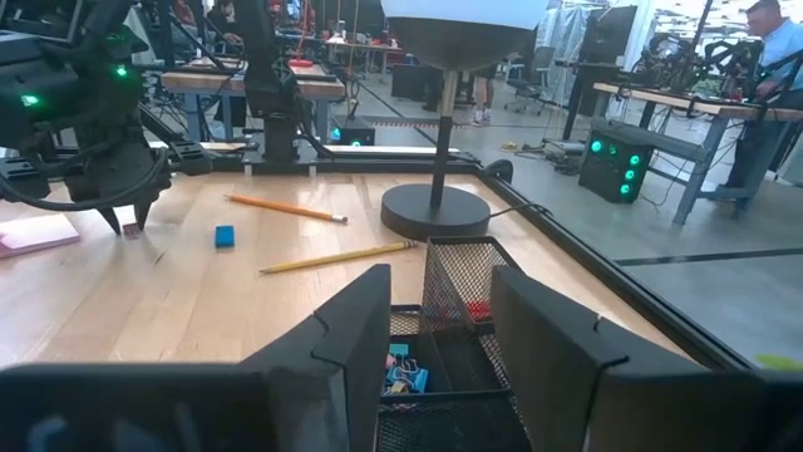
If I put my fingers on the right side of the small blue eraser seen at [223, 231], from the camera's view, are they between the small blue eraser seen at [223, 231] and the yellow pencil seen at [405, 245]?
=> yes
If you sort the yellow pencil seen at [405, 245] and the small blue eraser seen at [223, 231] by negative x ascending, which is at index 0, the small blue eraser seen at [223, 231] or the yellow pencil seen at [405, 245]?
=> the yellow pencil
